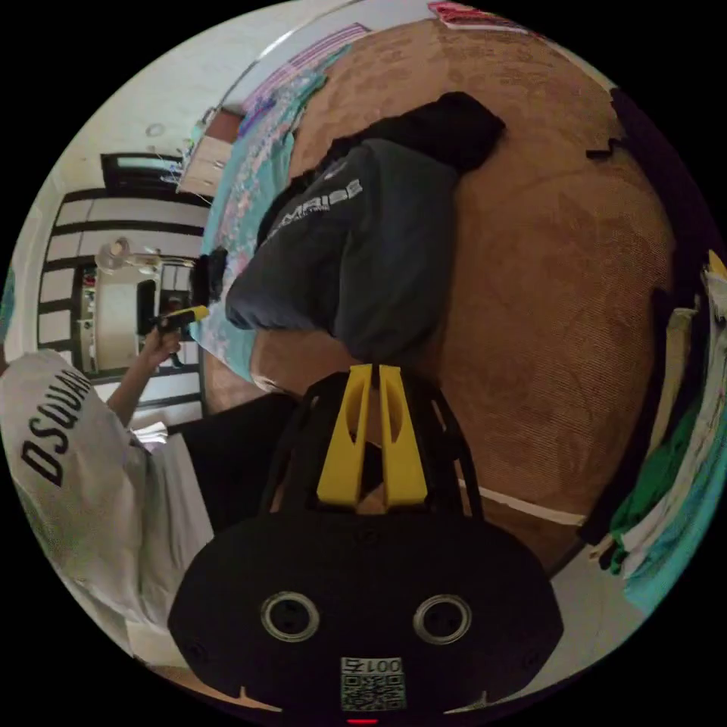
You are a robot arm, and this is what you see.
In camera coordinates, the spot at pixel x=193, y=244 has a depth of 90.6 in.
